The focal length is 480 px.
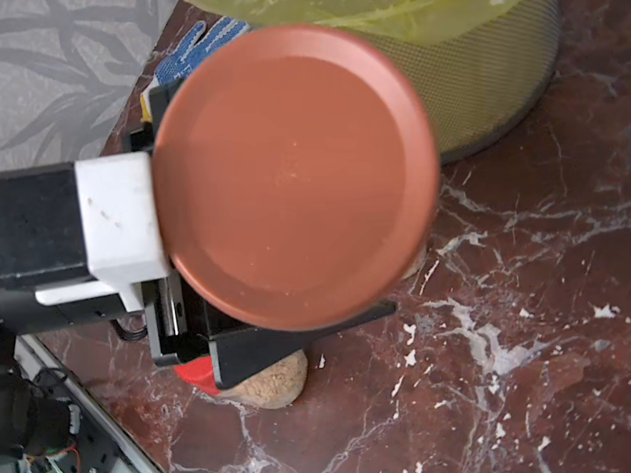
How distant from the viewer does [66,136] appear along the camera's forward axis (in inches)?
31.15

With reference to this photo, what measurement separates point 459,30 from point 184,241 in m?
0.243

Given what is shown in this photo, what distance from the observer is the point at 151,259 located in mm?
126

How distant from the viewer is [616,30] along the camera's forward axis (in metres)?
0.463

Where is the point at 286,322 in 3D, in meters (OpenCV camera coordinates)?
(-0.009, 0.022, 0.132)

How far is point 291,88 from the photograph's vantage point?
13.7 cm

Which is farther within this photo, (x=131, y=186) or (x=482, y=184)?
(x=482, y=184)

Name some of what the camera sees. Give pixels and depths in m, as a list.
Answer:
- lid [294,175]: 0.135 m

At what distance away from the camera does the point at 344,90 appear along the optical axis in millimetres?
138

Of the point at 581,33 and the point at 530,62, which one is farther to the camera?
the point at 581,33

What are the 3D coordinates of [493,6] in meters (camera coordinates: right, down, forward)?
(0.100, -0.125, 0.305)

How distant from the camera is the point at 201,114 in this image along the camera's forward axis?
5.32 inches

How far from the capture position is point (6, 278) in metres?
0.115

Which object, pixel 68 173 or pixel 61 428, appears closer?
pixel 68 173

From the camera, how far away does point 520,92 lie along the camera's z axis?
1.439ft

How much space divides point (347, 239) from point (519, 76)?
1.134 ft

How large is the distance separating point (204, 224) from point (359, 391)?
346mm

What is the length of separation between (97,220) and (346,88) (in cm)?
7.6
